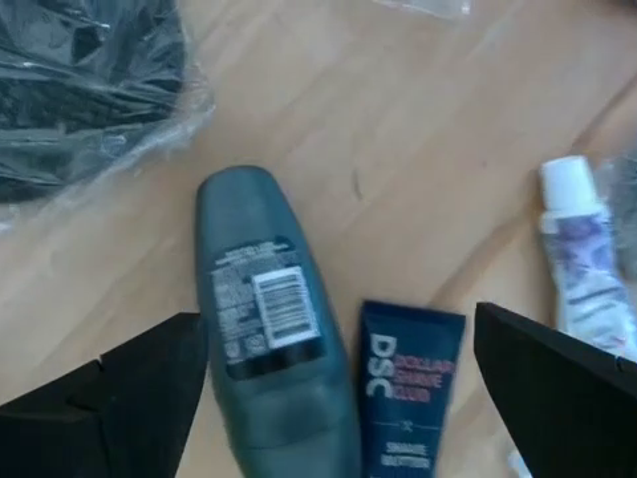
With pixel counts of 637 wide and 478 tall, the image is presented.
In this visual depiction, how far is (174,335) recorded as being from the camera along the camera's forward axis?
0.085 m

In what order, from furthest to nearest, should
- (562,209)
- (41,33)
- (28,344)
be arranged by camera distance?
(562,209), (28,344), (41,33)

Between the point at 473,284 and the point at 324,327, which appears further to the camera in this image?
the point at 473,284

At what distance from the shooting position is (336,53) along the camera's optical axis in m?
0.155

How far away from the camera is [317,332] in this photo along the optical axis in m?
0.132

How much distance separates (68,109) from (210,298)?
0.070 meters

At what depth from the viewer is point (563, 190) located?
172 millimetres

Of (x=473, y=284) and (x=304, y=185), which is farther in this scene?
(x=473, y=284)

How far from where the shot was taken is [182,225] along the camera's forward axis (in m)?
0.149

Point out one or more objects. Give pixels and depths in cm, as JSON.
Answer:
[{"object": "grey-green bottle", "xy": [263, 331], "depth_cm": 12.7}, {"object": "dark blue tube", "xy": [410, 391], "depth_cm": 16.9}]

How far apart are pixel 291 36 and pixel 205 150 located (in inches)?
1.97

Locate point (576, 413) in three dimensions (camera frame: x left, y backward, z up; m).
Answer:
(-0.043, -0.073, -0.029)

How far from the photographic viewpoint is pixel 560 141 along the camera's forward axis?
0.602 ft

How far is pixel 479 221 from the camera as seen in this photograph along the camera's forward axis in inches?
7.05

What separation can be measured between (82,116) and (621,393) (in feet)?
0.465

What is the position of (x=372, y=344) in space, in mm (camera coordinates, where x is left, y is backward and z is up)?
(-20, -166, -41)

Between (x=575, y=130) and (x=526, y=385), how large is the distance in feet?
0.462

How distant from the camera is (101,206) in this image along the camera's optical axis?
14.2 cm
